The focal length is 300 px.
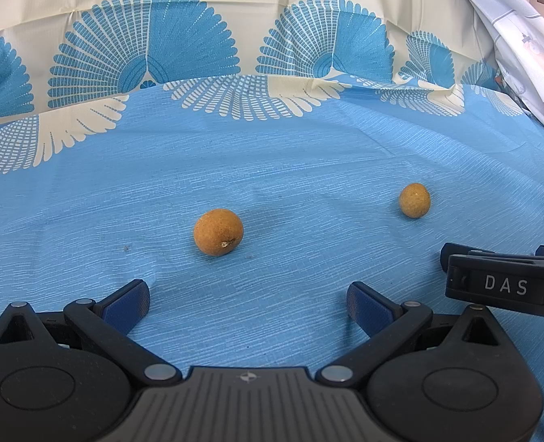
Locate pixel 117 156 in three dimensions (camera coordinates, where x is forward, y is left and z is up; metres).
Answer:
(0.241, 0.138, 0.057)

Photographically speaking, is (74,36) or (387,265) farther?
(74,36)

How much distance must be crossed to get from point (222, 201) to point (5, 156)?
0.271m

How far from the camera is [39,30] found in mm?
237

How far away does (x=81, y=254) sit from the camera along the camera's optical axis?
0.156 meters

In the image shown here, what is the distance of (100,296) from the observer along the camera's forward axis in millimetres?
136

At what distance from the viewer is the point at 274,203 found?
0.669ft

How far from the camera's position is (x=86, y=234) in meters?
0.169

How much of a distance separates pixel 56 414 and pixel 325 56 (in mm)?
518

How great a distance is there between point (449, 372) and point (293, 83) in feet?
1.246

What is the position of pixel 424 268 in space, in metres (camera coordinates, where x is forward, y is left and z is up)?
(0.163, -0.092, -0.029)

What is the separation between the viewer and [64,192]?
0.199m

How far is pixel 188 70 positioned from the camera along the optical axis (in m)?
0.365

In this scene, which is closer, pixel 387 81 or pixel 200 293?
pixel 200 293

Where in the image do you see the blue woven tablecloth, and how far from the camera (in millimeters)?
(300, 152), 261 millimeters

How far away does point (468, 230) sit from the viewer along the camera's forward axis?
19.1 centimetres

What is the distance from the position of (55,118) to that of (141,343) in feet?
1.028

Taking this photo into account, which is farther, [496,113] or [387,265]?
[496,113]
